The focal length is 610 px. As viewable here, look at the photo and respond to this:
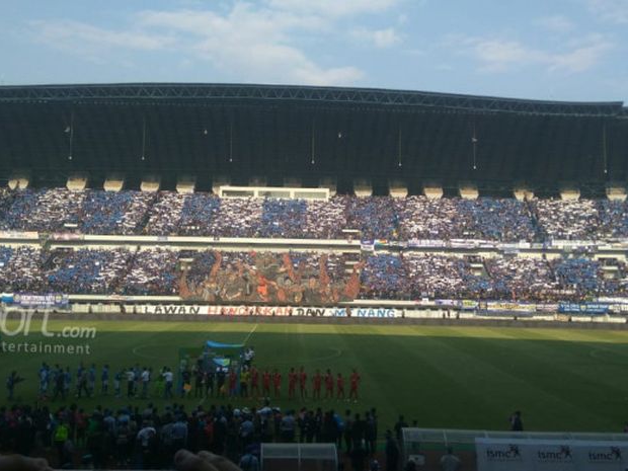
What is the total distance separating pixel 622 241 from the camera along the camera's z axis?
218 feet

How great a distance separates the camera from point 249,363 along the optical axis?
25.5 metres

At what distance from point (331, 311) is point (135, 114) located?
98.6 ft

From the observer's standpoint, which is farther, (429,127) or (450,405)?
(429,127)

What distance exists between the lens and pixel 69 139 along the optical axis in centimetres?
6844

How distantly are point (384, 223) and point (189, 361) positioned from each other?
4535 cm

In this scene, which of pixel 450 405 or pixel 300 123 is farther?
pixel 300 123

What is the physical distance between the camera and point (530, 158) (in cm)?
7254

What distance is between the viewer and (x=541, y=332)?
158 ft

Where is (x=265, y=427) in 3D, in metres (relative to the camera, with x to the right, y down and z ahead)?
(-1.24, 4.95, 15.65)

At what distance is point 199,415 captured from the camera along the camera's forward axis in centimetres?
1567

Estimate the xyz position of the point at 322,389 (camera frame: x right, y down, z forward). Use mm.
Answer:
(347, 6247, 24745)

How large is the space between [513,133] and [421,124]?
35.2 ft

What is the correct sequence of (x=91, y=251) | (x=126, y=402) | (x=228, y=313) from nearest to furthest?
(x=126, y=402) → (x=228, y=313) → (x=91, y=251)

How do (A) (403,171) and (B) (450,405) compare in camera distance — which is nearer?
(B) (450,405)

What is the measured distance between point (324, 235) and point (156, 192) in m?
21.9

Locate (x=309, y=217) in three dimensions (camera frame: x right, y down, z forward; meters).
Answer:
(-0.53, -2.11, 70.50)

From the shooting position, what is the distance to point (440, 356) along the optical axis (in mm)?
34072

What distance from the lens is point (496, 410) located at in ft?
70.5

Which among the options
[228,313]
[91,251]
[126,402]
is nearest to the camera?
[126,402]

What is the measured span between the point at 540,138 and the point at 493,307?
23.0m

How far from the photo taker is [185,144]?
69554mm

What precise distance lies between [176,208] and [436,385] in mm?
51096
